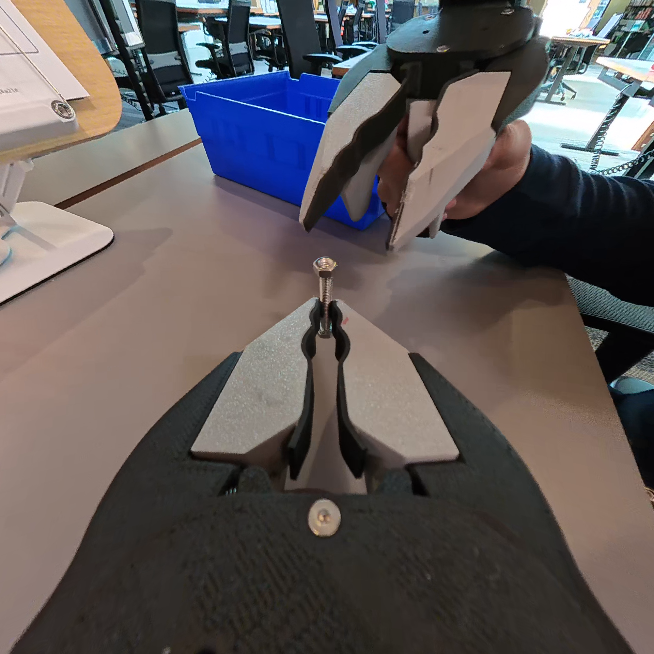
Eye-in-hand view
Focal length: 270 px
- What's the z-distance of point <124, 180> from the camera? Roughly is fine. Say it as you would aloud.
- forty centimetres
- does point <142, 368> sit further than 50 centimetres away from the lens
- no
- camera to point <393, 309> distance pls
Roughly is fine. Say it as you would aloud.
- twenty-five centimetres
- What is the depth value of point <572, 1>? Roughly is fine. Say it as you would aloud.
- four hundred two centimetres
- From the camera, how far is point <363, 48>? Roughly is fine. Say it as you would aloud.
- one hundred ninety-nine centimetres
- i need the depth for point <190, 36>
Roughly is fine. Say it as you would aloud.
- three hundred thirty-five centimetres
- Estimate how far from the lens point <317, 22> is. Roughly is fine. Say it as you would aloud.
- three hundred ninety-eight centimetres
